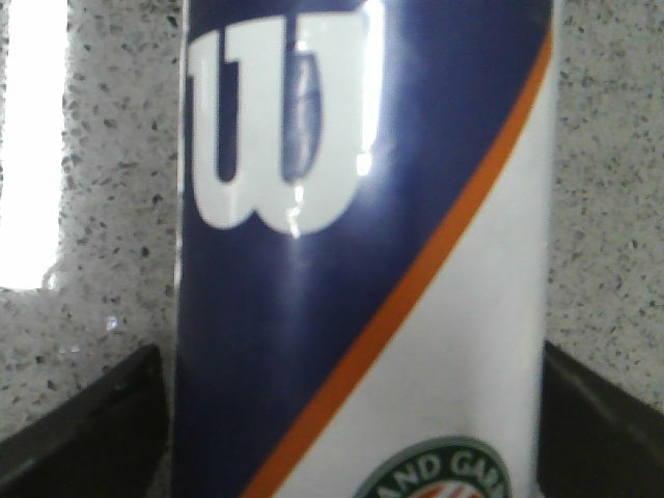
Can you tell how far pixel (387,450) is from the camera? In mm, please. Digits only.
74

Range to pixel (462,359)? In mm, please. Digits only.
75

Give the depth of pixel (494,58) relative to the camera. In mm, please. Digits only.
72

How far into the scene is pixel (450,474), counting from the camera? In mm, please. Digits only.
76

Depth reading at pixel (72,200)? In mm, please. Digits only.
123

